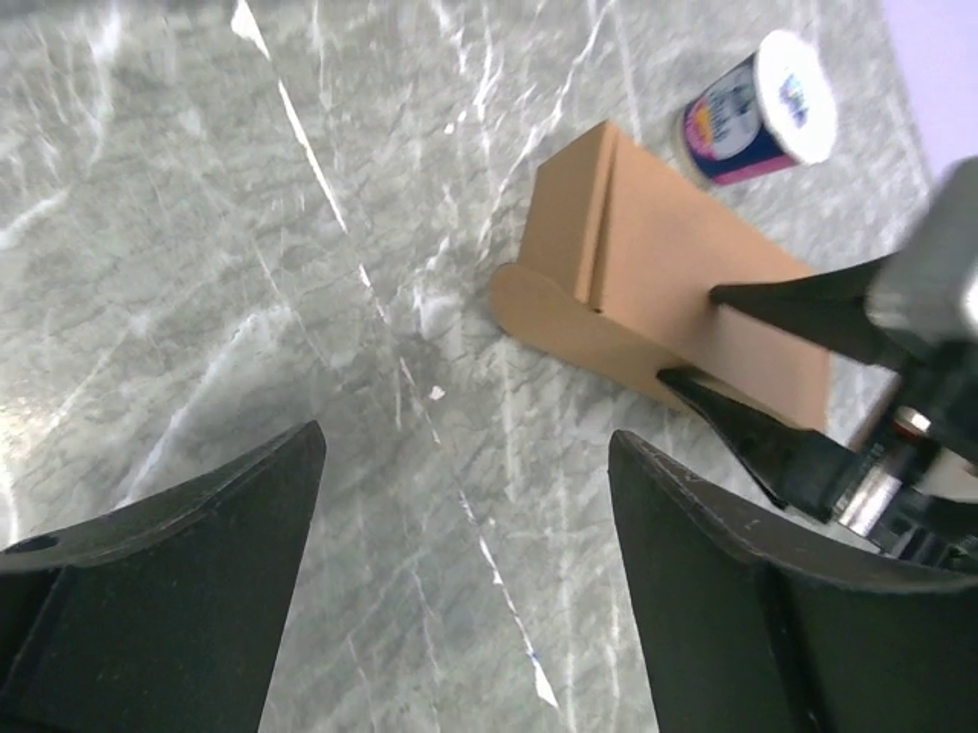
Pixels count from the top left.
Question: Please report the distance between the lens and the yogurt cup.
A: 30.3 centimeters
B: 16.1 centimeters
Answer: A

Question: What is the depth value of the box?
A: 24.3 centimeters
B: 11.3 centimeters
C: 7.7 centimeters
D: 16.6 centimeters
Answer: A

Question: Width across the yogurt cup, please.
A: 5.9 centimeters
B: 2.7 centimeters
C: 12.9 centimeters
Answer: A

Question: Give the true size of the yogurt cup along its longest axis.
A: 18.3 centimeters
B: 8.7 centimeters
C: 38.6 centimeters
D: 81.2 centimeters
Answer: B

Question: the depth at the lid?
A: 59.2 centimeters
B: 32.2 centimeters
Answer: B

